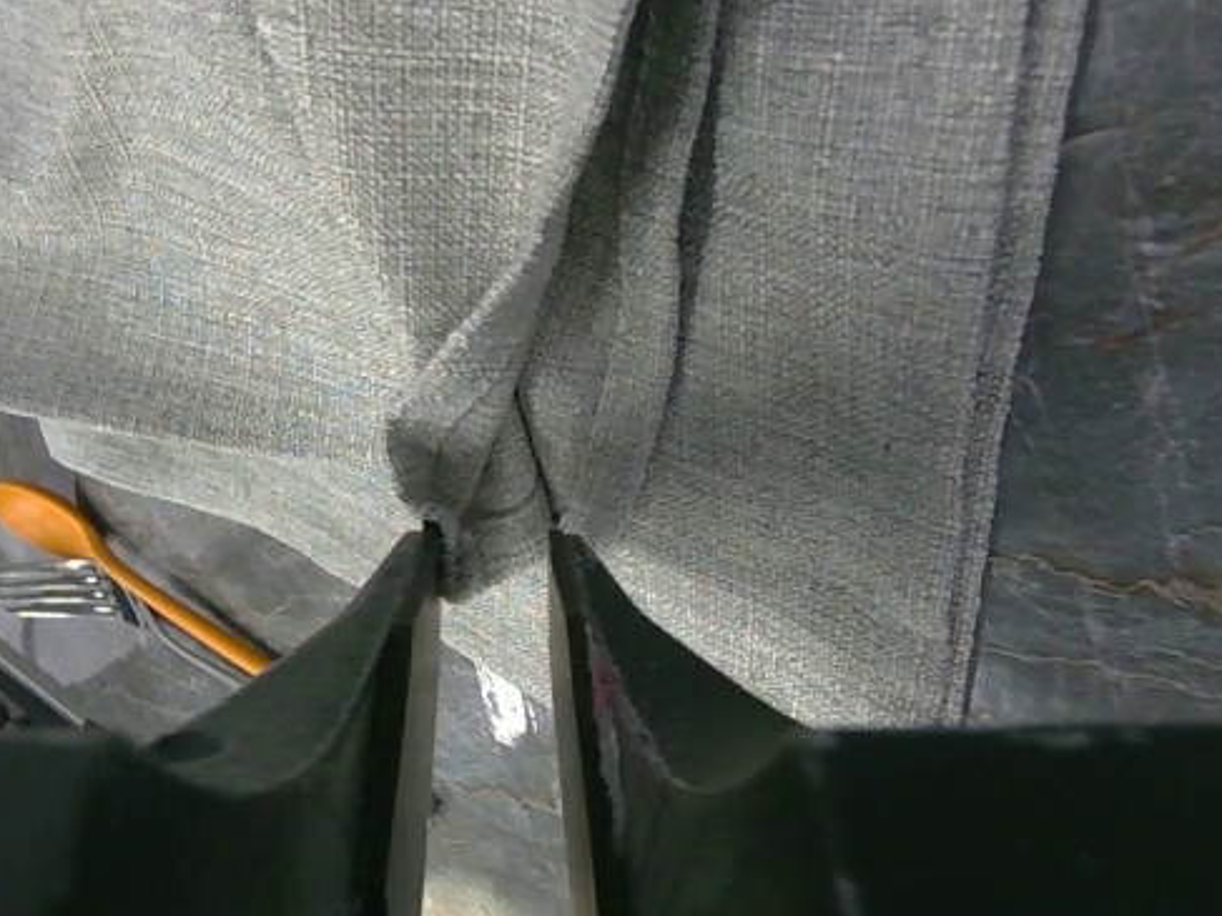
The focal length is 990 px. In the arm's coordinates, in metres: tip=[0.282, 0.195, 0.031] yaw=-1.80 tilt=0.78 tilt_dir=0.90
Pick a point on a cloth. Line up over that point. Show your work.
Cloth: at (493, 176)
Where the gripper would land: (534, 527)
Error right in the image ≈ -0.007 m
Error up in the image ≈ 0.055 m
Image right, in the arm's axes = (cos(yaw), sin(yaw)) = (cos(-1.80), sin(-1.80)) = (-0.227, -0.974)
Image up, in the arm's axes = (-sin(yaw), cos(yaw)) = (0.974, -0.227)
Move = error right × image right + error up × image up = -0.007 × (-0.227, -0.974) + 0.055 × (0.974, -0.227) = (0.055, -0.006) m
Goal = tip + move = (0.282, 0.195) + (0.055, -0.006) = (0.337, 0.189) m
Length of the move = √(0.055² + (-0.006)²) = 0.055 m
Lined up to begin with (within 0.02 m)? 0.055 ≥ 0.02, so no
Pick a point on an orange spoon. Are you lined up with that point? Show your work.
Orange spoon: at (36, 515)
Where the gripper would land: (534, 527)
Error right in the image ≈ -0.218 m
Error up in the image ≈ -0.108 m
Image right, in the arm's axes = (cos(yaw), sin(yaw)) = (cos(-1.80), sin(-1.80)) = (-0.227, -0.974)
Image up, in the arm's axes = (-sin(yaw), cos(yaw)) = (0.974, -0.227)
Move = error right × image right + error up × image up = -0.218 × (-0.227, -0.974) + (-0.108) × (0.974, -0.227) = (-0.056, 0.237) m
Goal = tip + move = (0.282, 0.195) + (-0.056, 0.237) = (0.226, 0.432) m
Length of the move = √((-0.056)² + 0.237²) = 0.244 m
Lined up (within 0.02 m)? 0.244 ≥ 0.02, so no
